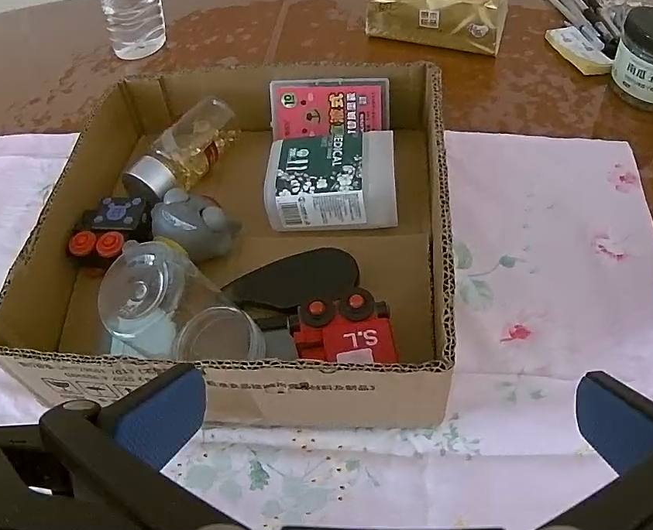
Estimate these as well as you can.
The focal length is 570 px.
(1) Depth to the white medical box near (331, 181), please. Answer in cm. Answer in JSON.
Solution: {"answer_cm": 35.0}
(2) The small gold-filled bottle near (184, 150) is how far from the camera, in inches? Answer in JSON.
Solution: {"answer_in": 15.3}
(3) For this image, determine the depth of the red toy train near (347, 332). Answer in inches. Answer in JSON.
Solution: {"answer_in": 11.5}
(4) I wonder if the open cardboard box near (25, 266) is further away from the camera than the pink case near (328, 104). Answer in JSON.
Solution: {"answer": false}
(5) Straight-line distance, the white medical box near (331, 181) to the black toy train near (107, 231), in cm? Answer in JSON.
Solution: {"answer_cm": 15.0}
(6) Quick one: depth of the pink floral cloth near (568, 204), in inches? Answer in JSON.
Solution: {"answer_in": 15.6}
